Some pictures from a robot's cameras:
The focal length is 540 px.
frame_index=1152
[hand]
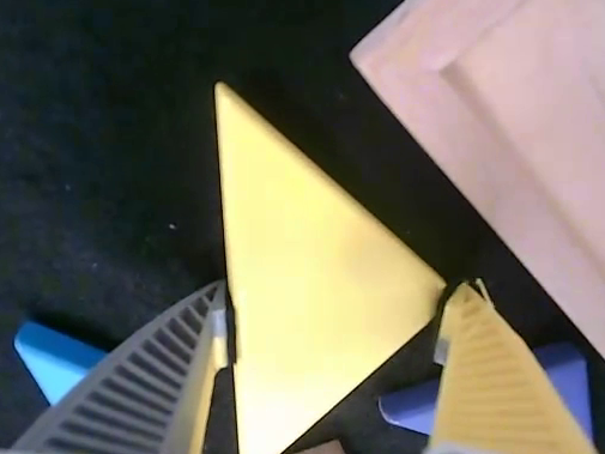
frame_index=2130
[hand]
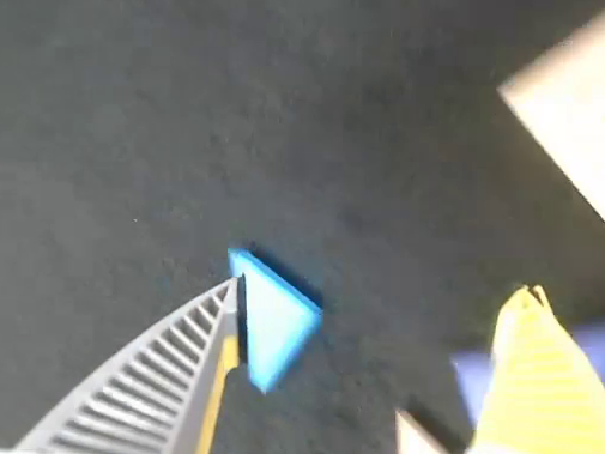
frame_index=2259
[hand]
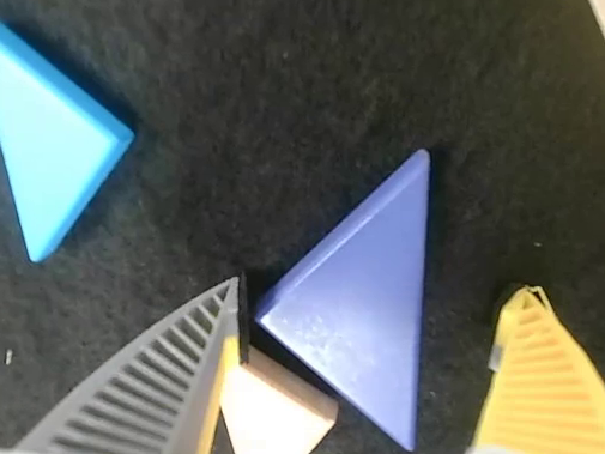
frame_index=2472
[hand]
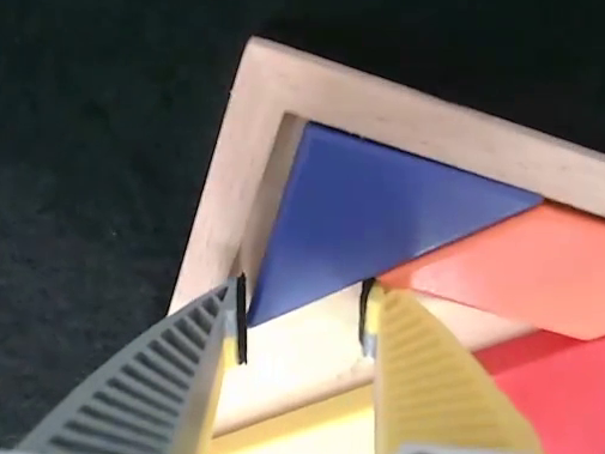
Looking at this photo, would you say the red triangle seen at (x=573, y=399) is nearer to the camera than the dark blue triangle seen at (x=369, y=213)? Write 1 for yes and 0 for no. 0
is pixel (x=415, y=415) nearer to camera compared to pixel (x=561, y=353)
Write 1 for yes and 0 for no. 1
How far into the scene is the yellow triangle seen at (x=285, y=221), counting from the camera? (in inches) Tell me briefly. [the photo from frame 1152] 4.1 inches, roughly.
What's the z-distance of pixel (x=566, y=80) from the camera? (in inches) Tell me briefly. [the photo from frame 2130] Approximately 6.1 inches.
